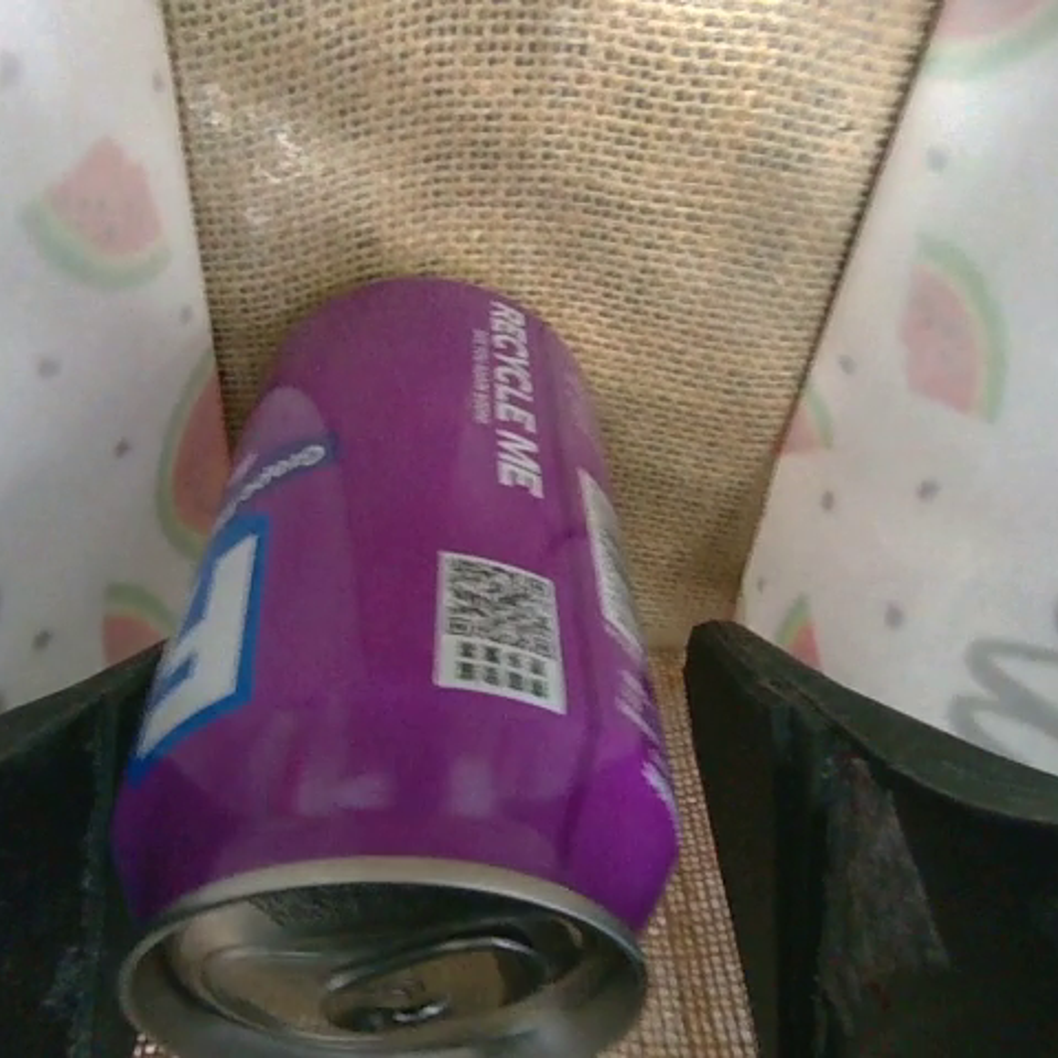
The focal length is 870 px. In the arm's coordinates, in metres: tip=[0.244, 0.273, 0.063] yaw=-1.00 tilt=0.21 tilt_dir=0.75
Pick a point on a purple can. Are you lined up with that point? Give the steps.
Purple can: at (397, 825)
Where the gripper would land: (461, 634)
Gap right in the picture: about -0.003 m
Gap up in the picture: about 0.034 m (measured in the arm's xy plane; from this camera angle, the point appears below the landing spot)
Picture right, in the arm's axes = (cos(yaw), sin(yaw)) = (cos(-1.00), sin(-1.00)) = (0.540, -0.841)
Picture up, in the arm's axes = (-sin(yaw), cos(yaw)) = (0.841, 0.540)
Move = gap right * picture right + gap up * picture up = -0.003 * (0.540, -0.841) + 0.034 * (0.841, 0.540) = (0.027, 0.021) m
New position = tip + move = (0.244, 0.273) + (0.027, 0.021) = (0.271, 0.294) m
Distance to move = sqrt(0.027^2 + 0.021^2) = 0.034 m
Lined up (within 0.02 m)? 0.034 >= 0.02, so no
